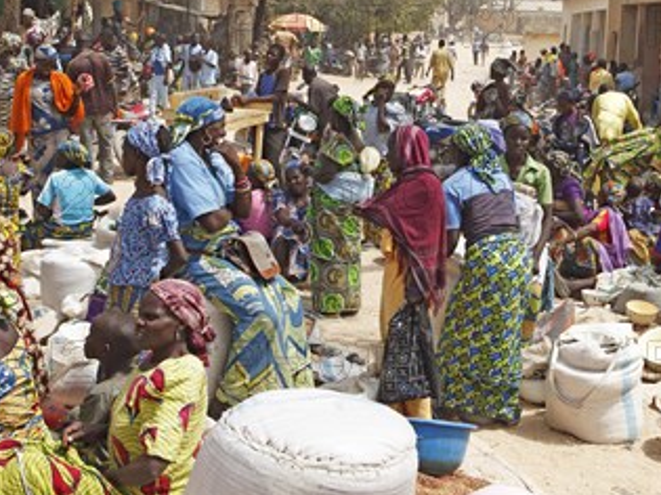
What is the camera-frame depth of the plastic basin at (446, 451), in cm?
465.6
